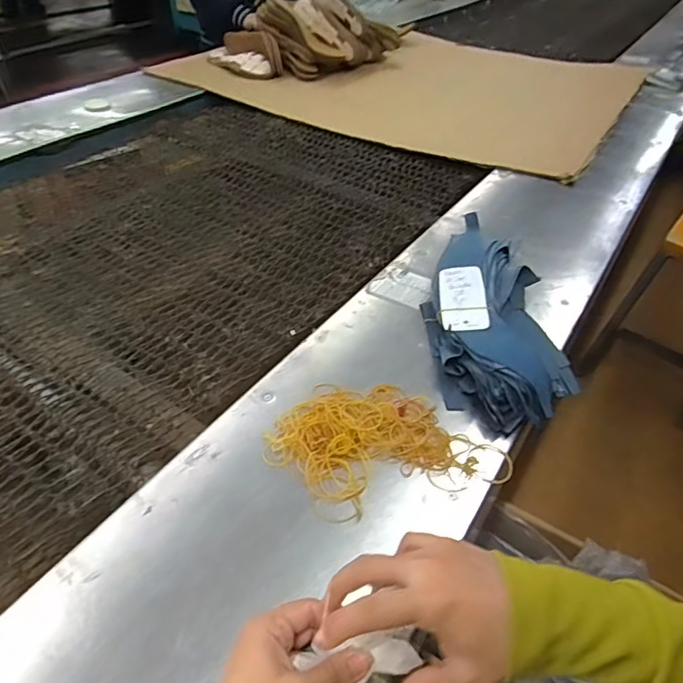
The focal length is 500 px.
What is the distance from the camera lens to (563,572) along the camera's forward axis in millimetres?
311

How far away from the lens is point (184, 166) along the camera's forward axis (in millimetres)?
1014

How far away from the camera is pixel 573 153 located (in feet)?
3.326

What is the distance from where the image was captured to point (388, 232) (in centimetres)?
85.2

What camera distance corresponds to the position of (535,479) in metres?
1.378

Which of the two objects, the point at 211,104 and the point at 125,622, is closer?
the point at 125,622

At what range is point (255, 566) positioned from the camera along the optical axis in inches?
16.20

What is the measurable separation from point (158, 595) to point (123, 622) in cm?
2.9

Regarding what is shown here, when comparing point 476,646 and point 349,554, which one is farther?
point 349,554

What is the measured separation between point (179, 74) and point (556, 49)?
1.249 meters

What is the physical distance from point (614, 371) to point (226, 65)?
148.0 centimetres

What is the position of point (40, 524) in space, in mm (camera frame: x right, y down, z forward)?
(-274, 166, 459)

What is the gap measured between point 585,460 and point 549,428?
126 millimetres

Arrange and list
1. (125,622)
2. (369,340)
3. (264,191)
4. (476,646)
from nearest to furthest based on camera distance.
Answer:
1. (476,646)
2. (125,622)
3. (369,340)
4. (264,191)

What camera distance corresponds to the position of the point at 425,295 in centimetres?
67.5

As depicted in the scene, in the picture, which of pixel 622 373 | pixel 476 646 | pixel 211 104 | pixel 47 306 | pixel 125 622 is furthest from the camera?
pixel 622 373

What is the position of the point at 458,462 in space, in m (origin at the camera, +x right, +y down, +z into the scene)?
(0.113, 0.118, 0.491)

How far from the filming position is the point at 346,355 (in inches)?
23.50

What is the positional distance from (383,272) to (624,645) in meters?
0.524

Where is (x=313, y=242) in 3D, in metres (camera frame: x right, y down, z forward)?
(-0.046, -0.161, 0.823)

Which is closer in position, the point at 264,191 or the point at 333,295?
the point at 333,295

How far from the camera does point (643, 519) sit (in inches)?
53.89

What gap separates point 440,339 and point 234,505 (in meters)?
0.294
